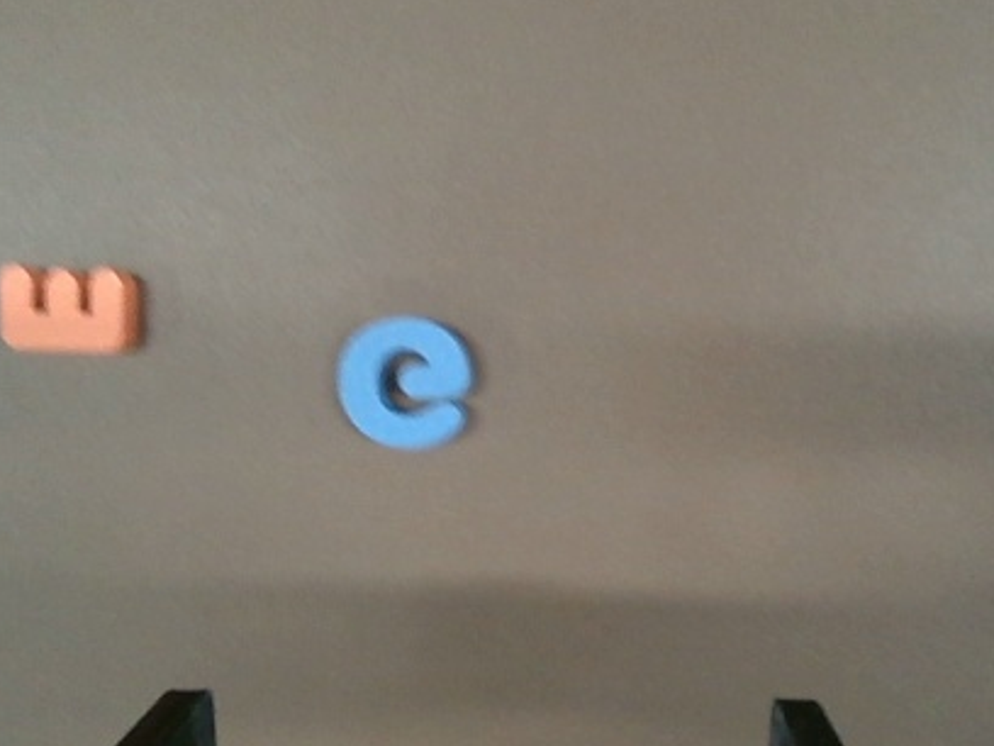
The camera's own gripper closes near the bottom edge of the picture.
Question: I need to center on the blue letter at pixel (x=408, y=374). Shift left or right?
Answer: Left.

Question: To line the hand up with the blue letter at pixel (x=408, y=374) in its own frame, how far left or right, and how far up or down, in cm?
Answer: 2.5 centimetres left, 5.9 centimetres up.

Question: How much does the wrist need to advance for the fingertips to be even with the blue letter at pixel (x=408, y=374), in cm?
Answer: 7.1 centimetres.

